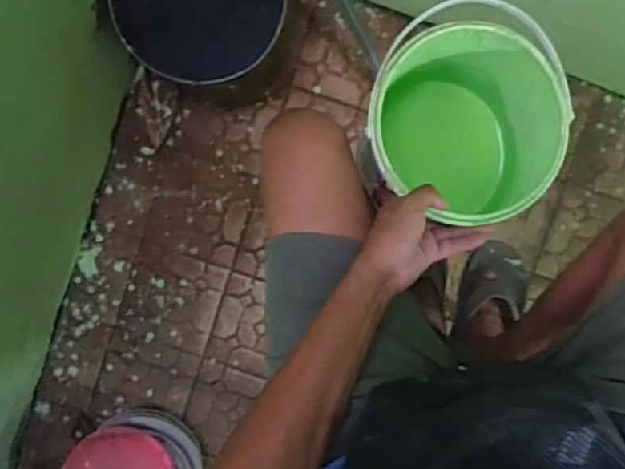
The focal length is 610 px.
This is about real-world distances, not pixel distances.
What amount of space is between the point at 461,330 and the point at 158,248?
2.376ft

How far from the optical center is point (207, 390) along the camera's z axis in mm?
1355

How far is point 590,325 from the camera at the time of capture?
54.6 cm

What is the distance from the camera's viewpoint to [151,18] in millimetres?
1126

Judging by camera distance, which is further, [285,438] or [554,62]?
[554,62]

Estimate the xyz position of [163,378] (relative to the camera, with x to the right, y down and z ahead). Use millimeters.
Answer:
(-327, 316, 1365)

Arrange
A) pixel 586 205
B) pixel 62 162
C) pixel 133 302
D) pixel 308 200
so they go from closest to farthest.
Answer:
1. pixel 308 200
2. pixel 62 162
3. pixel 586 205
4. pixel 133 302

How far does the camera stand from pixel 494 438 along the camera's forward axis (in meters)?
0.393

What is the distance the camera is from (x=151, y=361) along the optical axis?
4.456 feet

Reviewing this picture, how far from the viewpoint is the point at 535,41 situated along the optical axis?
565mm

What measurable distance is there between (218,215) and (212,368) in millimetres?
335

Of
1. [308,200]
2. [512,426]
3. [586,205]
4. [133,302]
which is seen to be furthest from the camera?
[133,302]

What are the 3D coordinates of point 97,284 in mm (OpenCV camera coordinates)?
(-470, 111, 1387)

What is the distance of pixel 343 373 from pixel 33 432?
1.157m

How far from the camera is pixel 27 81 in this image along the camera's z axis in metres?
0.967

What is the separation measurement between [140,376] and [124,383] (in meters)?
0.039

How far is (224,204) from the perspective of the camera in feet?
4.417

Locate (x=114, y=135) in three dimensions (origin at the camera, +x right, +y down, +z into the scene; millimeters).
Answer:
(-412, -207, 1340)

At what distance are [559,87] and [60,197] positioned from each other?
0.923 m

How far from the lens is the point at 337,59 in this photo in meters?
1.308

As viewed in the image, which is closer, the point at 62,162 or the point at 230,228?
the point at 62,162

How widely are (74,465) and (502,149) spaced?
3.275ft

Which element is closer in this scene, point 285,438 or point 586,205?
point 285,438
